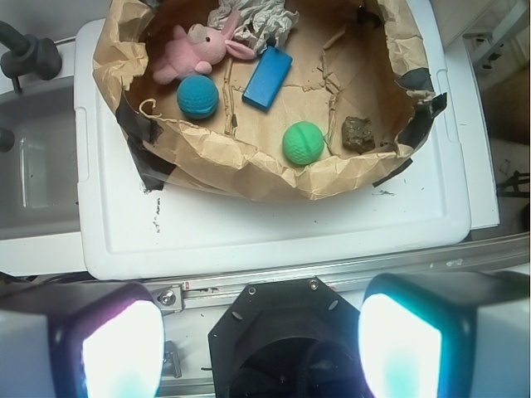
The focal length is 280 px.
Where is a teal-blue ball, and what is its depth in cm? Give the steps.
Pixel: (197, 97)
Endpoints: (177, 97), (218, 97)
Size in the image = 218 − 177 = 41 px
True size ≈ 3.7 cm
Depth = focal length × true size / size in the image = 280 × 3.7 / 41 = 25.3 cm
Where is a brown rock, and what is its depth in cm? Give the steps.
Pixel: (358, 133)
Endpoints: (342, 135), (372, 135)
Size in the image = 372 − 342 = 30 px
True size ≈ 2.8 cm
Depth = focal length × true size / size in the image = 280 × 2.8 / 30 = 26.1 cm
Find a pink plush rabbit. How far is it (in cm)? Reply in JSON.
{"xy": [191, 50], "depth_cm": 24.7}
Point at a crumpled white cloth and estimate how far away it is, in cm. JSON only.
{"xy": [253, 14], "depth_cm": 25.0}
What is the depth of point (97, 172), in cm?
26.9
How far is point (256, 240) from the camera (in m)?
0.26
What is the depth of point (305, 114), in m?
0.27
